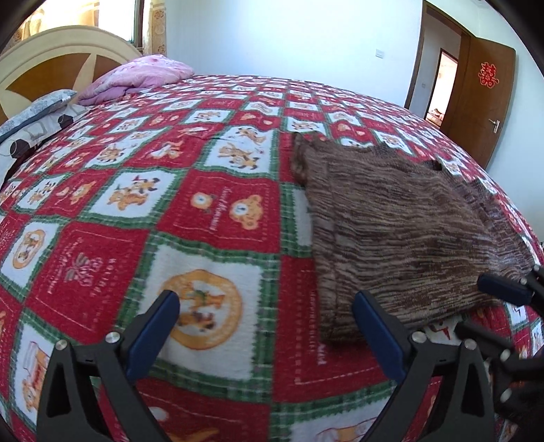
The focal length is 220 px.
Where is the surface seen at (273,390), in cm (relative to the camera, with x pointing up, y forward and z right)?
(-8.5, 8.3, 0.1)

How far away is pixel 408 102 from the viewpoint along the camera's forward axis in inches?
70.48

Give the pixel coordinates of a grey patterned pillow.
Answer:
(30,119)

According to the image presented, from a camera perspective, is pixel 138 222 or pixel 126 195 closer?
pixel 138 222

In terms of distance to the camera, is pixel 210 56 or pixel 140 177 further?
pixel 210 56

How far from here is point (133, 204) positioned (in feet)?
0.53

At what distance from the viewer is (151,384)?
7.1 cm

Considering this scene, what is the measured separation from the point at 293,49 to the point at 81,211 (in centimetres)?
223.2

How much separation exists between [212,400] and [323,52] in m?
2.37

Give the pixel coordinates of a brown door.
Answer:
(480,95)

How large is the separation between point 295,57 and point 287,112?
71.89 inches

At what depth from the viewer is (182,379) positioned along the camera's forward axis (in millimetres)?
79

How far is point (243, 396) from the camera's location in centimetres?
7.9

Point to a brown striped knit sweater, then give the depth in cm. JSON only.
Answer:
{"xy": [393, 231], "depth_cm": 15.2}

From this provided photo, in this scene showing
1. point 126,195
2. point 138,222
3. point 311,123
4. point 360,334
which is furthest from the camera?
point 311,123

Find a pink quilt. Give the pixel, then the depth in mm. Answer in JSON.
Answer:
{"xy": [142, 74], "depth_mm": 693}

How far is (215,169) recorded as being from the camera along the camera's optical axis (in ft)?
0.72

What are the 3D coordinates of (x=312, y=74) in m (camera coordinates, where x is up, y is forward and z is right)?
(1.473, 1.743, 0.417)

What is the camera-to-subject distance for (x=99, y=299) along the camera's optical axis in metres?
0.09

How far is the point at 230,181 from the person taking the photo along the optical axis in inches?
8.15

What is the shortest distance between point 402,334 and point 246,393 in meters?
0.08
